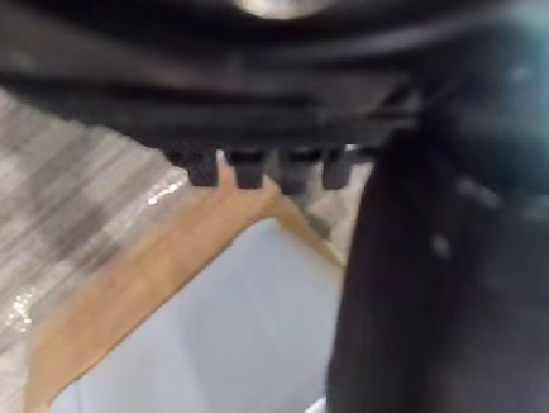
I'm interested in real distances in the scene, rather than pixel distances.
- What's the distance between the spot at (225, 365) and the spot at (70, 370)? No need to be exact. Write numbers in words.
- Thirty-three centimetres.
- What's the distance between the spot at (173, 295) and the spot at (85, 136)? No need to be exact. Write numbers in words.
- Thirty-one centimetres.
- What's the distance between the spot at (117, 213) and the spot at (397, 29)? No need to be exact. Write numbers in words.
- Seventy-seven centimetres.
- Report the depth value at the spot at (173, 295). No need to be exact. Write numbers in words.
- Fifty-seven centimetres.
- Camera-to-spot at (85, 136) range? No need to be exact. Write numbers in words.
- Sixty-four centimetres.
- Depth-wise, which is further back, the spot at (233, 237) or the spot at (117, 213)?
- The spot at (117, 213).
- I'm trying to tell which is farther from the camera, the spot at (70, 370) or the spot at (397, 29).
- The spot at (70, 370).
